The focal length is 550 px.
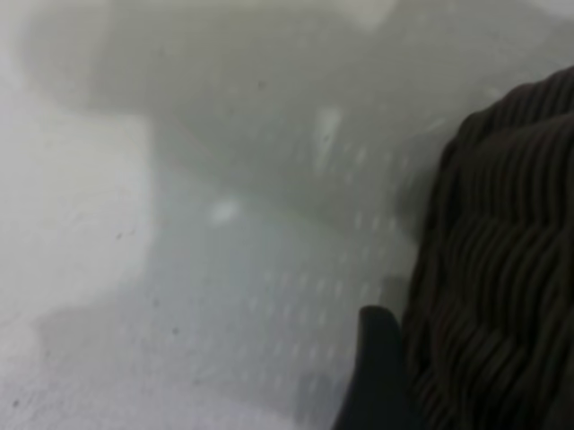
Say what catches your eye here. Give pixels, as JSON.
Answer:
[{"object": "weave", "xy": [502, 270]}]

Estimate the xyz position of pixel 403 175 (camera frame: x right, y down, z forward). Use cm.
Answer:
(3.5, -1.5, 17.4)

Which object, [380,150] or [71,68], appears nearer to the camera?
[71,68]

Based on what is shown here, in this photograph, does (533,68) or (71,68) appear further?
(533,68)

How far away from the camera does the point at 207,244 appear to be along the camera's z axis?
16.1 cm

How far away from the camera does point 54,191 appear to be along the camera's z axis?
148mm

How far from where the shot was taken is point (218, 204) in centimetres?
16.0

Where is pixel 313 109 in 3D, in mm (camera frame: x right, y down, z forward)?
(6, -33, 163)

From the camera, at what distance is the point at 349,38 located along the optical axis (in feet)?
0.533

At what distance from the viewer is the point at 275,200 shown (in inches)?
6.47

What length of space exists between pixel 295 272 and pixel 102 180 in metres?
0.062

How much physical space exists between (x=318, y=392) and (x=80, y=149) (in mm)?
104

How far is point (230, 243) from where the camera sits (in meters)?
0.163

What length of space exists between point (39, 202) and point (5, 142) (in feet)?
0.056

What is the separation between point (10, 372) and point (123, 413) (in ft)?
0.109

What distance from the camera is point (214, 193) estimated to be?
0.159 metres

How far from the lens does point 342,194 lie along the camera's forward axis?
0.557ft
